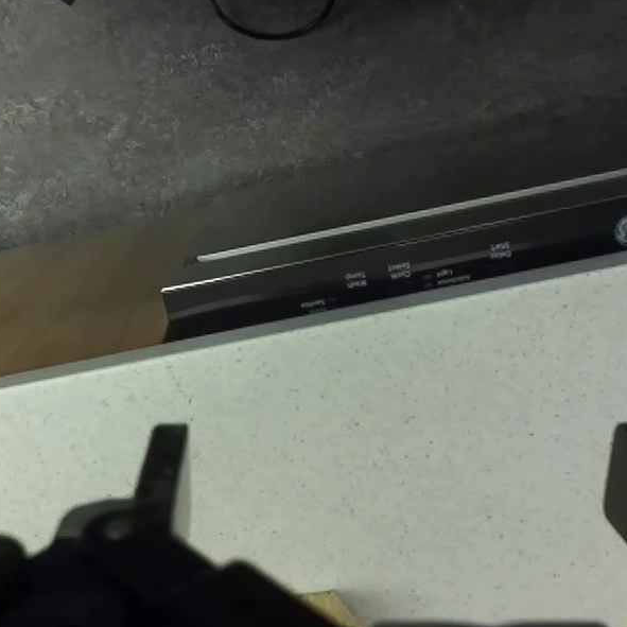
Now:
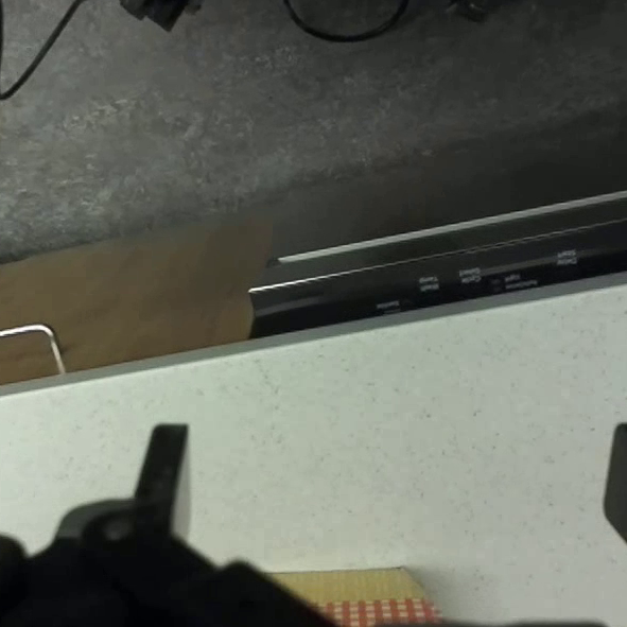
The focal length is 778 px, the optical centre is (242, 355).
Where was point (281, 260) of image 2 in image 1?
[200, 258]
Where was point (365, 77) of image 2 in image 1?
[293, 77]
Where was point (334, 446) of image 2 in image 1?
[256, 459]
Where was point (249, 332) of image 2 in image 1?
[163, 336]
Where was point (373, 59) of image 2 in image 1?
[301, 59]
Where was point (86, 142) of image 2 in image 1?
[2, 143]
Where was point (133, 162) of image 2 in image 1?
[53, 164]
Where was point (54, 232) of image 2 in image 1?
out of view
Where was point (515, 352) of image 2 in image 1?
[448, 353]
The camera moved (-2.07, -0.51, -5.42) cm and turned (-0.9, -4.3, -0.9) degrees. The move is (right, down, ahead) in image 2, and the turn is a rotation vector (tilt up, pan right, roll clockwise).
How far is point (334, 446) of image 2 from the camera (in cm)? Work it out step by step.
Match in image 1: (256, 459)
Lens distortion: small
Without the rotation = (256, 459) rotated by (0.9, 4.3, 0.9) degrees = (313, 448)
Shift in x = 313 - 334 = -21 px
Pixels from centre = 313 - 242 = 71 px
Depth = (focal length * move right - pixels from centre * move ahead) / shift = (778 * (-2.07) - 71 * (-5.42)) / (-21) = (-1610.46 - (-384.82)) / (-21) = -1225.64 / (-21) = 58.4 cm
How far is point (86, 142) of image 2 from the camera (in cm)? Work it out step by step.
Match in image 1: (2, 143)
Lens distortion: small
Without the rotation = (2, 143) rotated by (0.9, 4.3, 0.9) degrees = (67, 131)
Shift in x = 67 - 86 = -19 px
Pixels from centre = 67 - 242 = -175 px
Depth = (focal length * move right - pixels from centre * move ahead) / shift = (778 * (-2.07) - (-175) * (-5.42)) / (-19) = (-1610.46 - 948.5) / (-19) = -2558.96 / (-19) = 134.7 cm
